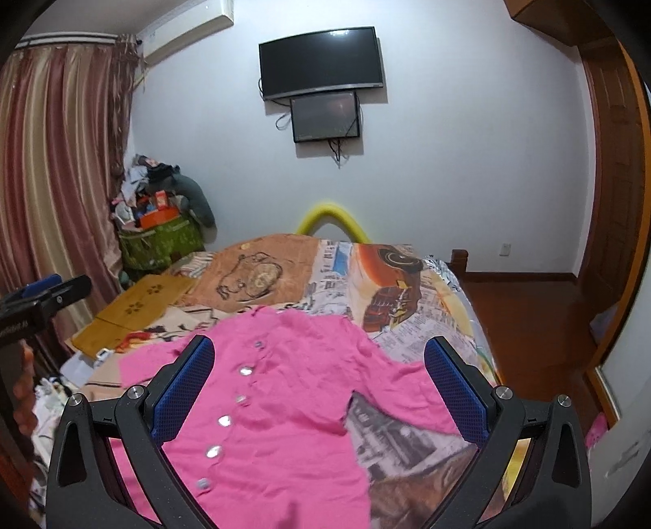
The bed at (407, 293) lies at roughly 24.5 inches from the camera.
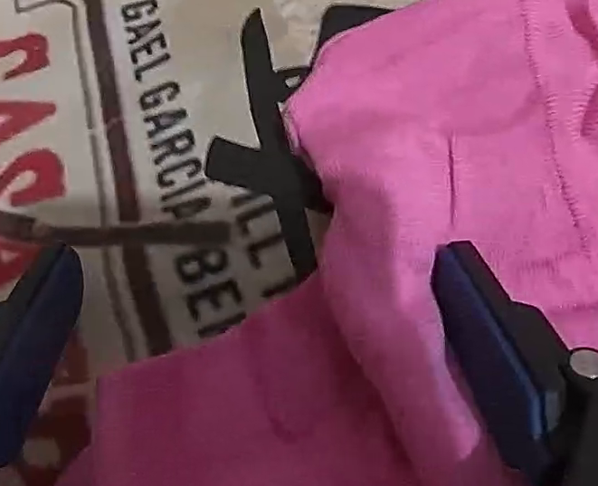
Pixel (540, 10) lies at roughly 5.2 inches from the camera.
